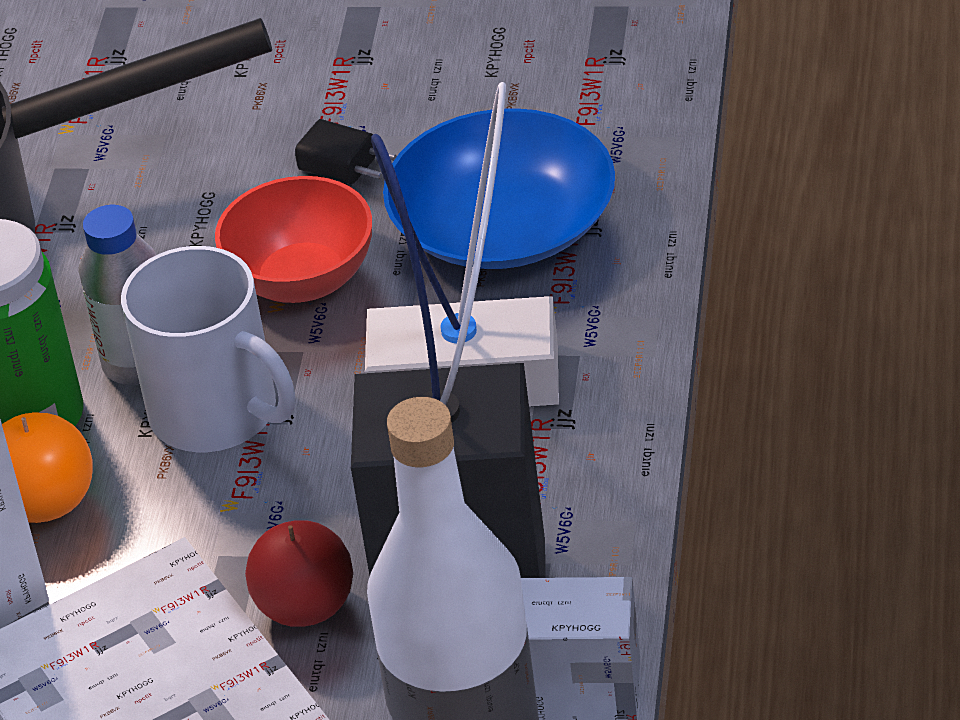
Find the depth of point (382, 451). 180 cm
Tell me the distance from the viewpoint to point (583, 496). 196 cm
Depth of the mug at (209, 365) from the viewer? 197 cm
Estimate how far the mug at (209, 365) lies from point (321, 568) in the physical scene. 16 cm
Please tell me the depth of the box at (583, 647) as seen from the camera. 179 cm
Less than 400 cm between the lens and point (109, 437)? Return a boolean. true
